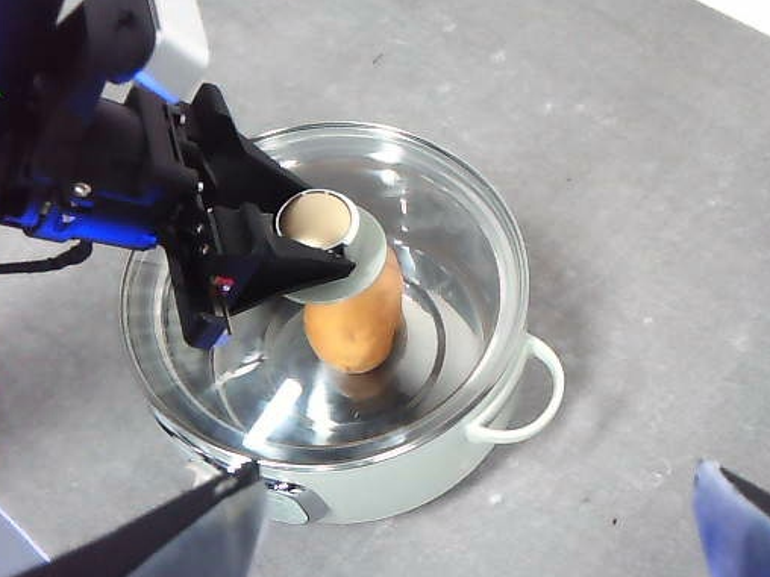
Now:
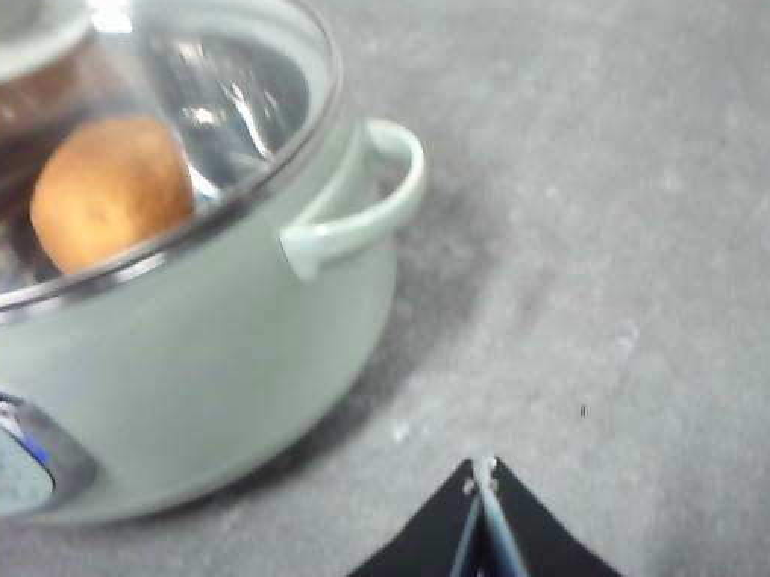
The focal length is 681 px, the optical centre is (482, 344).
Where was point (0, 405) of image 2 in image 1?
[294, 490]
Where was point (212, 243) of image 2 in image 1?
[429, 441]
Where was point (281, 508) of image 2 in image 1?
[412, 529]
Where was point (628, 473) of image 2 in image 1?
[629, 575]
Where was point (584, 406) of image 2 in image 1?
[616, 518]
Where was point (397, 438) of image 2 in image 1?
[492, 502]
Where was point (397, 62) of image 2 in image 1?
[562, 137]
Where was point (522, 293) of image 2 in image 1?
[601, 410]
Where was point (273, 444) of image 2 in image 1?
[420, 503]
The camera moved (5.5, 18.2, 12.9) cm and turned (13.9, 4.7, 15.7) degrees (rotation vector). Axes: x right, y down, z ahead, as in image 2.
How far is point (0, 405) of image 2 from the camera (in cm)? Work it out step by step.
Same point in image 1: (294, 490)
Lens distortion: small
With the camera's turn undone = (294, 490) rotated by (-13.9, -4.7, -15.7) degrees = (288, 742)
Shift in y = 742 - 405 = 337 px
Pixels from centre = 742 - 344 = 398 px
Depth = (focal length * move down - pixels from centre * move ahead) / shift = (681 * 18.2 - 398 * 12.9) / 337 = (12394.2 - 5134.2) / 337 = 7260 / 337 = 21.5 cm
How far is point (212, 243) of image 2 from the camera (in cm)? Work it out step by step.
Same point in image 1: (429, 441)
Lens distortion: small
With the camera's turn undone = (429, 441) rotated by (-13.9, -4.7, -15.7) degrees = (421, 639)
Shift in y = 639 - 243 = 396 px
Pixels from centre = 639 - 344 = 295 px
Depth = (focal length * move down - pixels from centre * move ahead) / shift = (681 * 18.2 - 295 * 12.9) / 396 = (12394.2 - 3805.5) / 396 = 8588.7 / 396 = 21.7 cm
